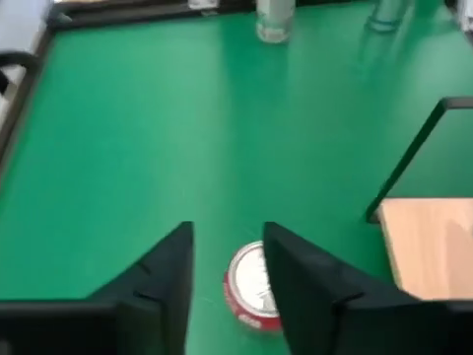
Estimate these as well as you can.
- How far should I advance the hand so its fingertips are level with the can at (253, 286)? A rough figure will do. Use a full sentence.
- For the fingertips to be even with the can at (253, 286), the arm must advance 10 cm.
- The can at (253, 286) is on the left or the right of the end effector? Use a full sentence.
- With the gripper as reference, the can at (253, 286) sits to the right.
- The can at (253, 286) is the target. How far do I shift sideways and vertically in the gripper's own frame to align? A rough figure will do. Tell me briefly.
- The gripper should go 3 cm right and 10 cm down.
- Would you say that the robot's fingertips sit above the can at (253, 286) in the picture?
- Yes.
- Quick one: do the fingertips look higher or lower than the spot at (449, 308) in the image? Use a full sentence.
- In the image, the fingertips appear higher than the spot at (449, 308).
